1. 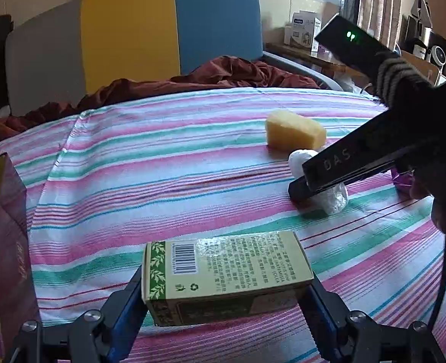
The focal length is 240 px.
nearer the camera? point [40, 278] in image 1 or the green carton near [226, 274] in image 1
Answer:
the green carton near [226, 274] in image 1
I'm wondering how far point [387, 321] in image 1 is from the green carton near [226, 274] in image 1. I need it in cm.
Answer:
13.1 cm
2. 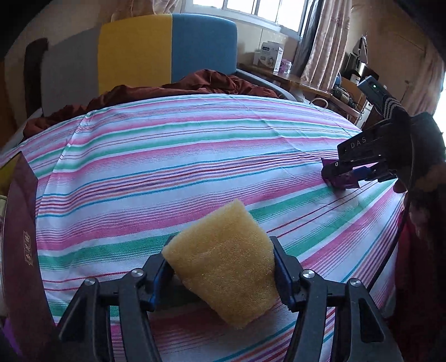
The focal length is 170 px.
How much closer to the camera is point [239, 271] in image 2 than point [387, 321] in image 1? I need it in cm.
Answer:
2.5 cm
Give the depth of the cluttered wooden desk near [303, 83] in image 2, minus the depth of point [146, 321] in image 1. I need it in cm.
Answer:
71.8 cm
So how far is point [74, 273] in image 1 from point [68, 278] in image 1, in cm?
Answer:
0.7 cm
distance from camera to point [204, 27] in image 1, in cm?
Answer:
80.0 cm
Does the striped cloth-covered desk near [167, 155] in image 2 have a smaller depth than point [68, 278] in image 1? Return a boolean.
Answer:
false
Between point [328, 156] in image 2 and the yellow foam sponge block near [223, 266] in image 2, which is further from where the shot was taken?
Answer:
point [328, 156] in image 2
